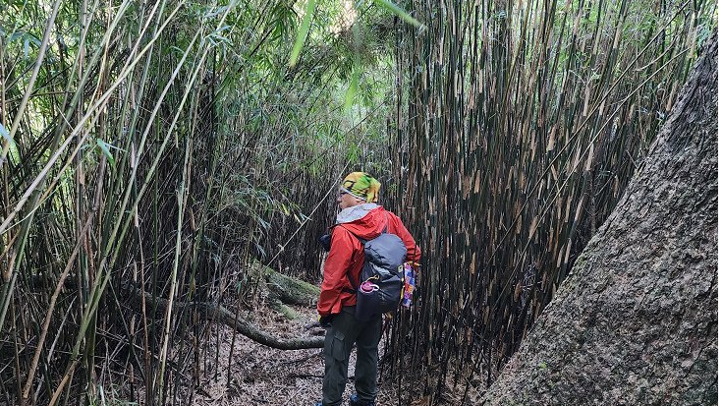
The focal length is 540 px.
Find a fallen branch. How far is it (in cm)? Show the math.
Location: (237, 322)
Edge pixels: (125, 287), (321, 346)
Apparent size = √((321 − 125)² + (346 − 287)²) = 205 px
Real size ≈ 159.6 cm
Depth = focal length × real size / apparent size = 540 × 159.6 / 205 = 420.4 cm
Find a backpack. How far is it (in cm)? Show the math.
Location: (380, 275)
Edge pixels: (369, 319), (386, 227)
Apparent size = √((386 − 369)² + (319 − 227)²) = 94 px
Real size ≈ 55.5 cm
Depth = focal length × real size / apparent size = 540 × 55.5 / 94 = 318.8 cm
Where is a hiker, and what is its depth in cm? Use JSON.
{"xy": [344, 297], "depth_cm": 331.0}
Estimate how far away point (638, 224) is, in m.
1.76
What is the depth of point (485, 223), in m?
3.17
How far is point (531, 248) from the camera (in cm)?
319.5
